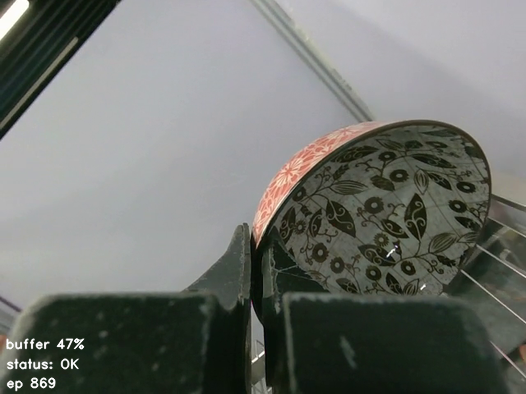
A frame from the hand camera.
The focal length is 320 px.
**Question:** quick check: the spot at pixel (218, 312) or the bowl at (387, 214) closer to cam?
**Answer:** The nearer one is the spot at pixel (218, 312).

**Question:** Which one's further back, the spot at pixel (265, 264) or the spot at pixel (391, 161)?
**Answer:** My answer is the spot at pixel (391, 161).

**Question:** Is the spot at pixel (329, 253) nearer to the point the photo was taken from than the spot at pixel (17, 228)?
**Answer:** yes

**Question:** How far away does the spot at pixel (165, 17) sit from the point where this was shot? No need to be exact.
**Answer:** Maybe 72 centimetres.

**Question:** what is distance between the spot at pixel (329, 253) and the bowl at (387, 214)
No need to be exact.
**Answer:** Close to 4 centimetres.

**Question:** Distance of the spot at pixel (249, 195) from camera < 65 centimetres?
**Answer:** no

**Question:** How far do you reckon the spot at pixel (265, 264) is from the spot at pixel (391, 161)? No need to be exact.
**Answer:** About 10 centimetres, straight-line.

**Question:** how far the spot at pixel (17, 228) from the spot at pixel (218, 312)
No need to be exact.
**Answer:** I'd say 95 centimetres.

